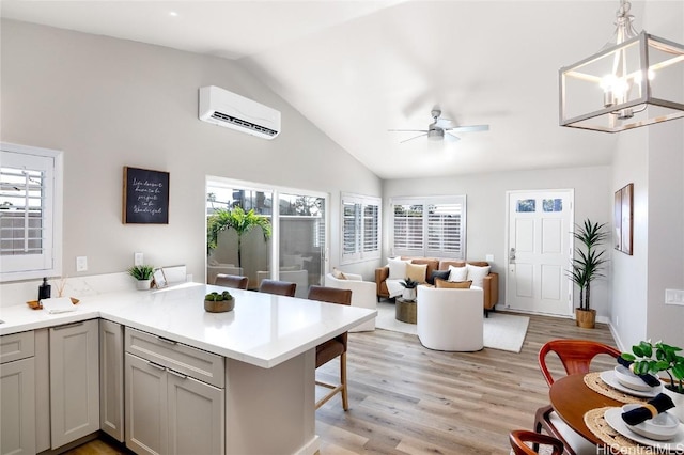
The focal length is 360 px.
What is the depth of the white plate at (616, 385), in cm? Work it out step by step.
Opposite edges: (599, 373), (656, 394)
Actual span ≈ 27.8 cm
Apparent span = √((656 − 599)² + (394 − 373)²) = 61 px
Depth = focal length × actual span ÷ apparent span = 360 × 27.8 ÷ 61 = 164.1 cm
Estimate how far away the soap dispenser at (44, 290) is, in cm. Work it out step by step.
Opposite edges: (45, 277), (44, 299)
Actual span ≈ 16.2 cm
Apparent span = √((45 − 44)² + (299 − 277)²) = 22 px
Depth = focal length × actual span ÷ apparent span = 360 × 16.2 ÷ 22 = 265.1 cm
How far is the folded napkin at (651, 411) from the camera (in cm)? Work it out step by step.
Opposite edges: (623, 420), (672, 399)
Actual span ≈ 19.2 cm
Apparent span = √((672 − 623)² + (420 − 399)²) = 53 px
Depth = focal length × actual span ÷ apparent span = 360 × 19.2 ÷ 53 = 130.4 cm
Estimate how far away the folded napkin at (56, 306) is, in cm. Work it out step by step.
Opposite edges: (42, 308), (74, 303)
Actual span ≈ 21.3 cm
Apparent span = √((74 − 42)² + (308 − 303)²) = 32 px
Depth = focal length × actual span ÷ apparent span = 360 × 21.3 ÷ 32 = 239.6 cm
